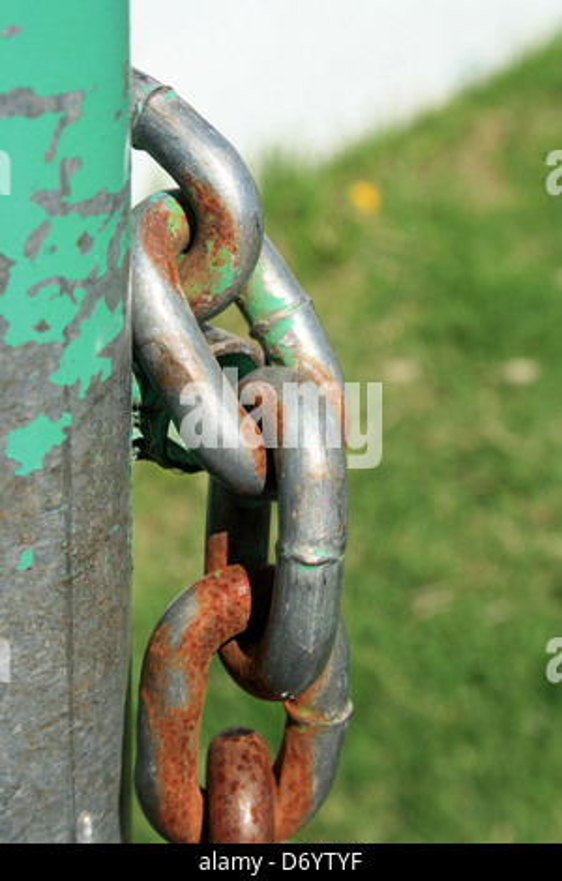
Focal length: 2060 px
The estimated depth of the metal chain at pixel (244, 488) from the camera is 16.2 inches.
Seen from the camera, the surface at (154, 229) lies at a depth of 16.2 inches.
The camera is separated from the surface at (0, 415) by 14.8 inches.
Relative to the camera, the surface at (109, 381) sits at a depth of 15.5 inches.
The surface at (40, 628) sits 15.6 inches from the camera.
